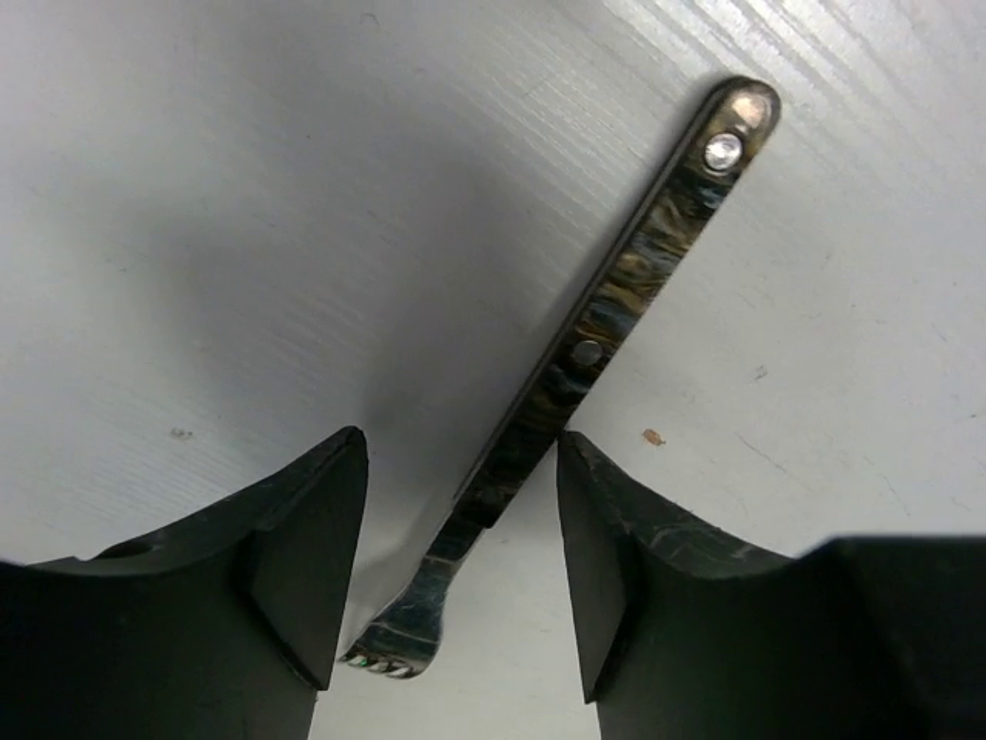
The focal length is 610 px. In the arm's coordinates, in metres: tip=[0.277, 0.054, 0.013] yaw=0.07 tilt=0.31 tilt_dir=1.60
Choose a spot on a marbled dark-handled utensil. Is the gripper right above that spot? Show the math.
Marbled dark-handled utensil: pixel (737, 116)
Spot straight below the gripper: (460, 429)
Gap right in the picture ≈ 0.049 m
Gap up in the picture ≈ 0.076 m
Picture right, in the arm's axes = (cos(yaw), sin(yaw)) = (cos(0.07), sin(0.07)) = (0.998, 0.070)
Picture up, in the arm's axes = (-sin(yaw), cos(yaw)) = (-0.070, 0.998)
Move = gap right * picture right + gap up * picture up = 0.049 * (0.998, 0.070) + 0.076 * (-0.070, 0.998) = (0.044, 0.079) m
New position = tip + move = (0.277, 0.054) + (0.044, 0.079) = (0.321, 0.133) m
Length of the move = sqrt(0.044^2 + 0.079^2) = 0.090 m
Lined up (within 0.02 m)? 0.090 >= 0.02, so no
